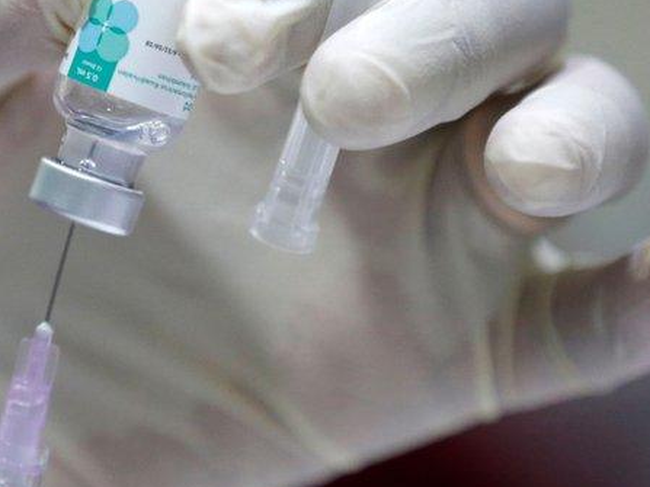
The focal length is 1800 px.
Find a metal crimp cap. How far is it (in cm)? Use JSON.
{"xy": [86, 198], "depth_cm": 19.1}
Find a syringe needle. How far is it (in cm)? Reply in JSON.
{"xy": [58, 271], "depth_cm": 24.4}
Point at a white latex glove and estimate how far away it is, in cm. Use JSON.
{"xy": [172, 307], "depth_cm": 24.7}
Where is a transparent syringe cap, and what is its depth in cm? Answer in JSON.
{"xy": [304, 143], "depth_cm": 19.9}
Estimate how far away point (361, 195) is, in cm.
22.7
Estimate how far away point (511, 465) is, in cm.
28.8
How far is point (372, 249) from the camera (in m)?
0.23
